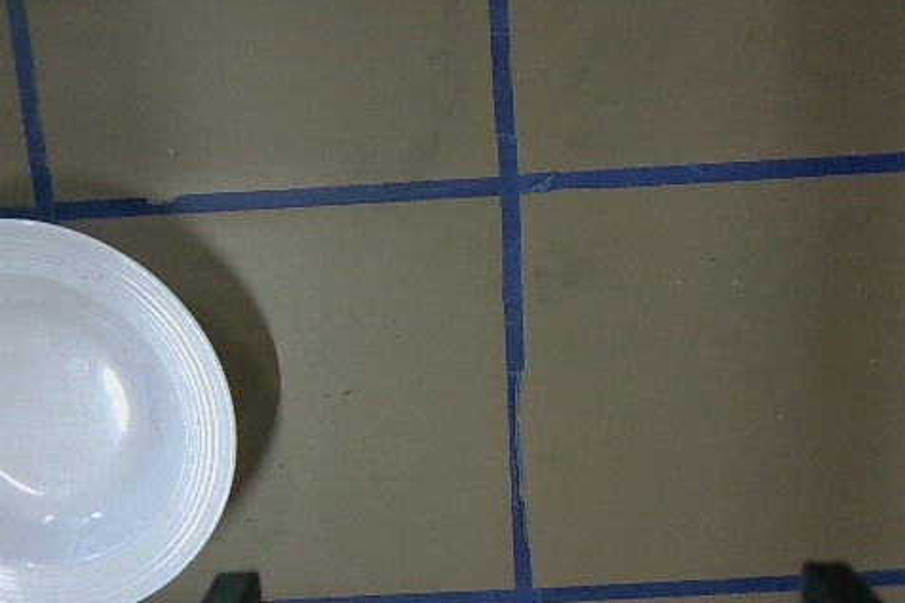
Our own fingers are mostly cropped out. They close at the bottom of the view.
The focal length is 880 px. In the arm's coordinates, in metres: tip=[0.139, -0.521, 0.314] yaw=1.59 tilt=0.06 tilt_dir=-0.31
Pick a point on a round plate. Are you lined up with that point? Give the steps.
Round plate: at (44, 428)
Where the gripper would land: (495, 290)
Error right in the image ≈ -0.248 m
Error up in the image ≈ -0.073 m
Image right, in the arm's axes = (cos(yaw), sin(yaw)) = (cos(1.59), sin(1.59)) = (-0.019, 1.000)
Image up, in the arm's axes = (-sin(yaw), cos(yaw)) = (-1.000, -0.019)
Move = error right × image right + error up × image up = -0.248 × (-0.019, 1.000) + (-0.073) × (-1.000, -0.019) = (0.078, -0.247) m
Goal = tip + move = (0.139, -0.521) + (0.078, -0.247) = (0.217, -0.768) m
Length of the move = √(0.078² + (-0.247)²) = 0.259 m
Lined up (within 0.02 m)? 0.259 ≥ 0.02, so no
